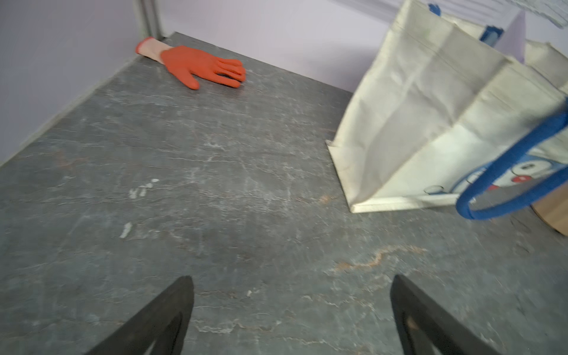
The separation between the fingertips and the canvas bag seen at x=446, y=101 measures 24.4 cm.
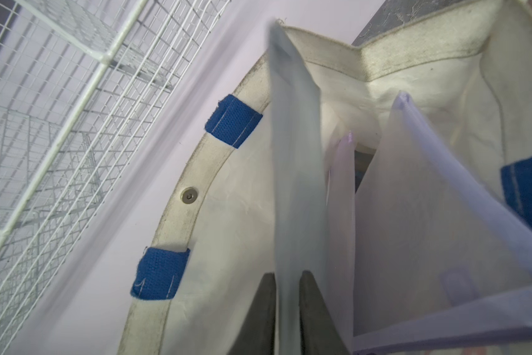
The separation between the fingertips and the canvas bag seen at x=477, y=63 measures 14.5 cm.
